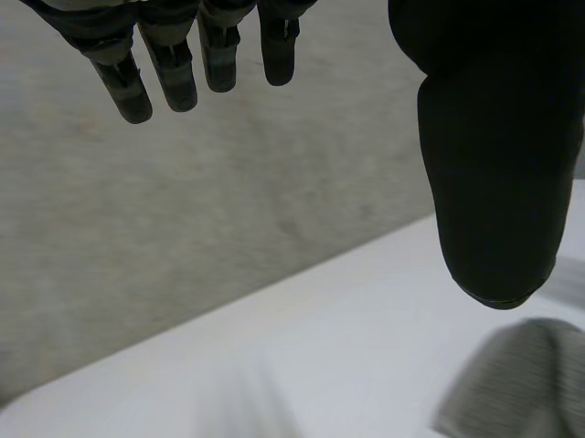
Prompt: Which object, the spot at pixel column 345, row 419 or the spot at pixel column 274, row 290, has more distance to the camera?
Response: the spot at pixel column 274, row 290

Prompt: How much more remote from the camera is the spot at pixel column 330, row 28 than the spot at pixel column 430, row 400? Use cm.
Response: roughly 36.8 cm

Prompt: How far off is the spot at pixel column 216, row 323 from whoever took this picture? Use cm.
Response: roughly 66.3 cm

